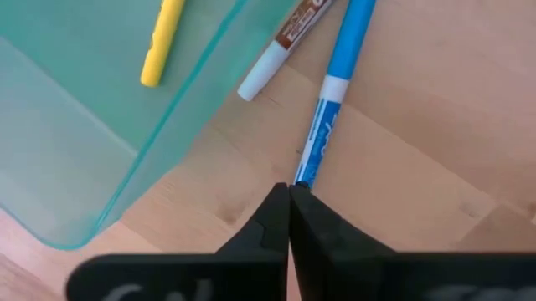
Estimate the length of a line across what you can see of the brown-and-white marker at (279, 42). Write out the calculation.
True size ~ 1.0 cm
Endpoints: (274, 38), (291, 52)
Apparent size = sqrt((291 - 274)**2 + (52 - 38)**2) = 22 px
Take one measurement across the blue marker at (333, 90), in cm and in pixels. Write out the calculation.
True size ~ 1.1 cm
Endpoints: (322, 87), (344, 94)
Apparent size = sqrt((344 - 322)**2 + (94 - 87)**2) = 23 px
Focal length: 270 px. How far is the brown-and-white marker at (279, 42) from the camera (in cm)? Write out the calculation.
Distance = focal length * true size / apparent size = 270 * 1.0 / 22 = 12.3 cm
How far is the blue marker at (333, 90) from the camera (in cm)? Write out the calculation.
Distance = focal length * true size / apparent size = 270 * 1.1 / 23 = 12.9 cm
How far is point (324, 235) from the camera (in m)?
0.065
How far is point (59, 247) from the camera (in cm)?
20.5
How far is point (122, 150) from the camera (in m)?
0.167
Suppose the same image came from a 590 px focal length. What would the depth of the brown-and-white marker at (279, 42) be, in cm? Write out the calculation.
Distance = focal length * true size / apparent size = 590 * 1.0 / 22 = 26.8 cm
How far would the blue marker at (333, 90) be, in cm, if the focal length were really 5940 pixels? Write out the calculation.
Distance = focal length * true size / apparent size = 5940 * 1.1 / 23 = 284.1 cm
